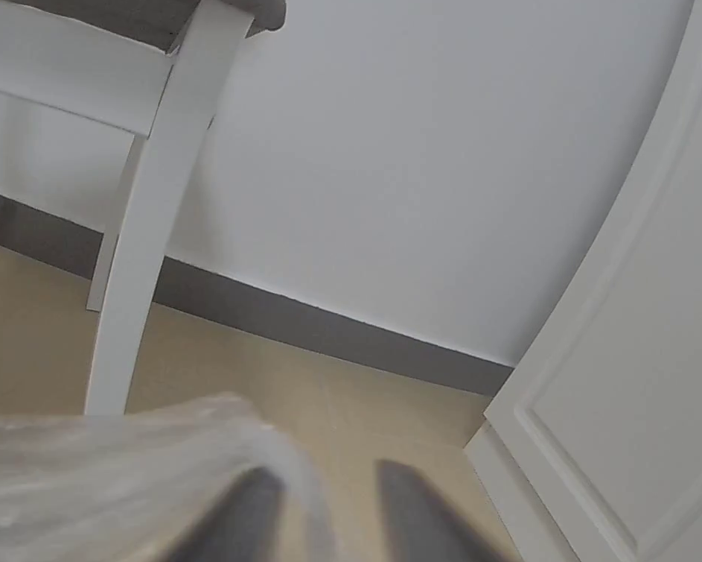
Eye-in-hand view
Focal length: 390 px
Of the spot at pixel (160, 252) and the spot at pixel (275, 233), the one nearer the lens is the spot at pixel (160, 252).
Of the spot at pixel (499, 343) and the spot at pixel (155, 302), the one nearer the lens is the spot at pixel (155, 302).
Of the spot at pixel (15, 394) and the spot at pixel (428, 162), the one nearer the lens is the spot at pixel (15, 394).
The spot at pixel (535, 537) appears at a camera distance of 465 mm.
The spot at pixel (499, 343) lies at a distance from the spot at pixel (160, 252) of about 835 mm.
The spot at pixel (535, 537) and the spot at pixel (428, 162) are 619 mm apart.
